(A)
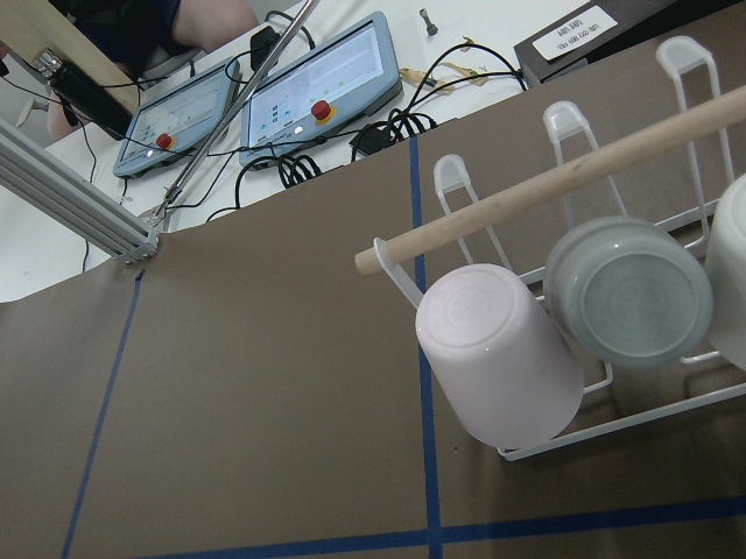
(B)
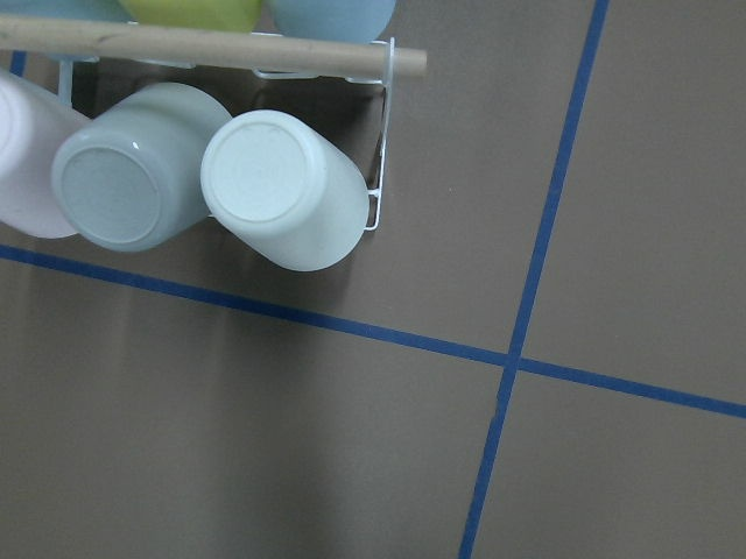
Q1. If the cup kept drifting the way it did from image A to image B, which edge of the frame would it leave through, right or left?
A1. left

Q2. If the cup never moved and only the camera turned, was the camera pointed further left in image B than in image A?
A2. no

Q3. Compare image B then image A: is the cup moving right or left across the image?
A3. right

